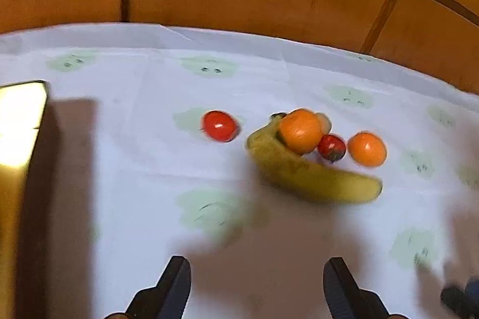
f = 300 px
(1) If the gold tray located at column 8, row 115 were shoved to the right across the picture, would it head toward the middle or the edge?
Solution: the middle
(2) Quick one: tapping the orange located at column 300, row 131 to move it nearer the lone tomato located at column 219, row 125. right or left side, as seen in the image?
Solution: right
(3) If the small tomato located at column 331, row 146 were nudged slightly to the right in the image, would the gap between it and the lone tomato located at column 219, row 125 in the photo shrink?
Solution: no
